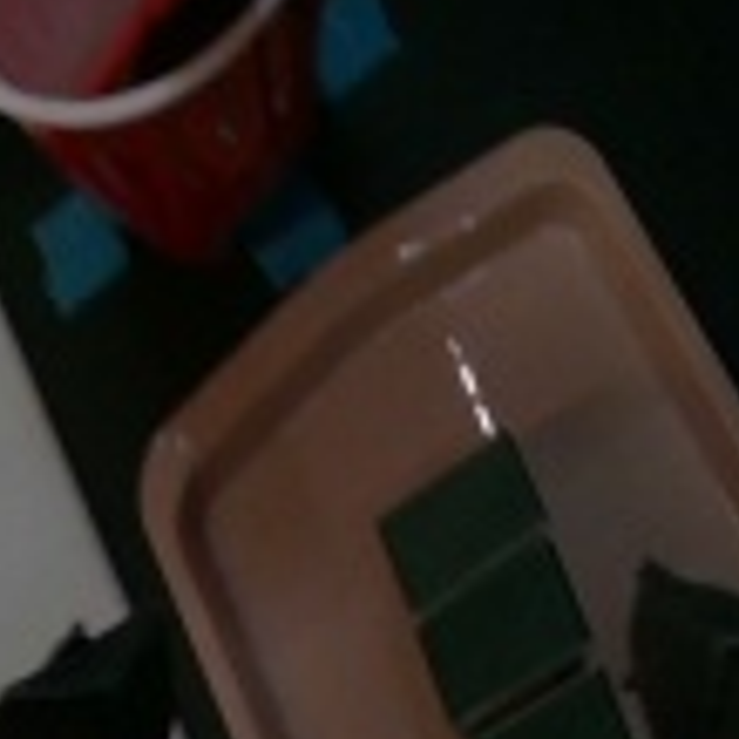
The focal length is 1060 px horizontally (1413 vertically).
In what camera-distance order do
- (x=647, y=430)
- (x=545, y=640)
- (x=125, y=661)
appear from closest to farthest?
(x=125, y=661) → (x=545, y=640) → (x=647, y=430)

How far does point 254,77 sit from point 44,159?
0.379ft

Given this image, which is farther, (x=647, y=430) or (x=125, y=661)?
(x=647, y=430)

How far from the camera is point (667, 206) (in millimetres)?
313

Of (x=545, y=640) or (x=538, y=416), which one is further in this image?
(x=538, y=416)

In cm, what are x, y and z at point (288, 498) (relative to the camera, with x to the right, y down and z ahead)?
(-2.3, 2.8, 30.0)

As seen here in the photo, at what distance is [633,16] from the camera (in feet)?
1.079

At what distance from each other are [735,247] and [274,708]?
16.3 cm

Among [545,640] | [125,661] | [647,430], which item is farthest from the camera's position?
[647,430]

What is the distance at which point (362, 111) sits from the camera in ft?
1.077

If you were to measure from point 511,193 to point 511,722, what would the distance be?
11.8 centimetres

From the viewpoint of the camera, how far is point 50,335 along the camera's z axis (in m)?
0.318

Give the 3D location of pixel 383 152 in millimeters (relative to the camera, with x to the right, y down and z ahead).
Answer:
(4, -48, 324)

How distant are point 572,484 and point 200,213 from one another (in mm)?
115

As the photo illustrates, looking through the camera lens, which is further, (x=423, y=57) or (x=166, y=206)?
(x=423, y=57)

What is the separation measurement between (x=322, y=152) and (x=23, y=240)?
9.3 centimetres

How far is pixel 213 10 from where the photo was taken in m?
0.228

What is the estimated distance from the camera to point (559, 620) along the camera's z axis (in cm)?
25.0

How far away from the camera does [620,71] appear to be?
325 mm

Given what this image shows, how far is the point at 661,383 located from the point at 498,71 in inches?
3.42

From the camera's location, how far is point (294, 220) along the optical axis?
32.1 centimetres

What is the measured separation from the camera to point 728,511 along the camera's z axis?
289mm

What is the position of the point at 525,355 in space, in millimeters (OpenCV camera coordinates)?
(44, -2, 305)
